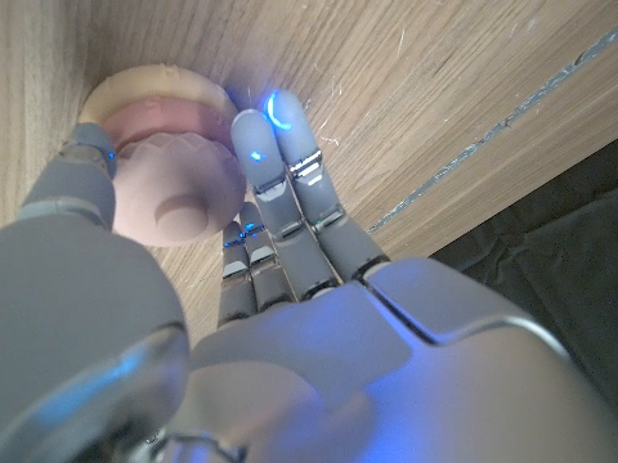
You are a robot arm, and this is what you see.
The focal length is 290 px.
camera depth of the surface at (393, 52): 0.187 m
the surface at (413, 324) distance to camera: 0.070 m
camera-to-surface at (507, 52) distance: 0.229 m
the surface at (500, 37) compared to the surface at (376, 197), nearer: The surface at (500, 37)
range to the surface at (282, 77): 0.168 m
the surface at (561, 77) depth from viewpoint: 0.281 m
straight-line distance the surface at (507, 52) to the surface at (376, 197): 0.145 m
